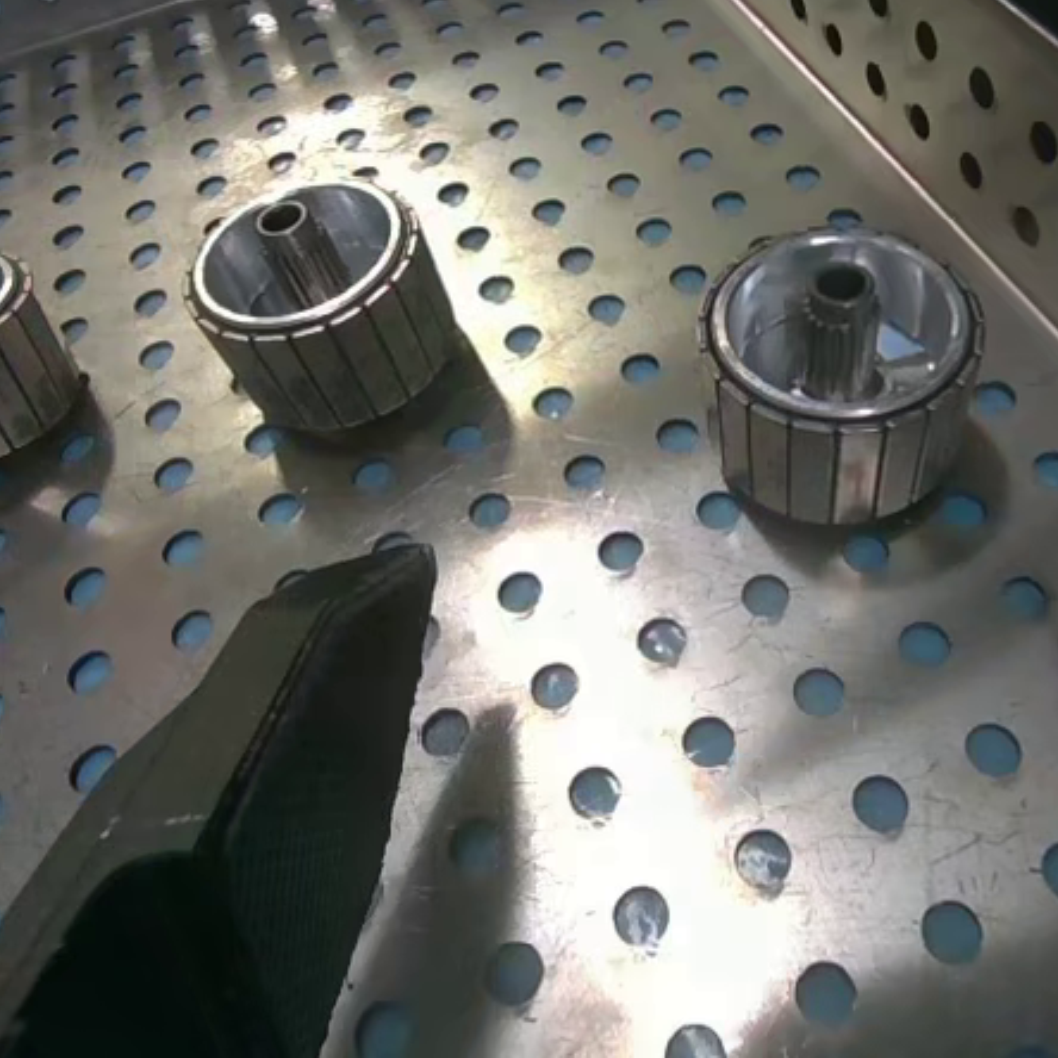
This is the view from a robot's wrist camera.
Edge to edge, the metal roller at (842,337) spans 3.3 centimetres.
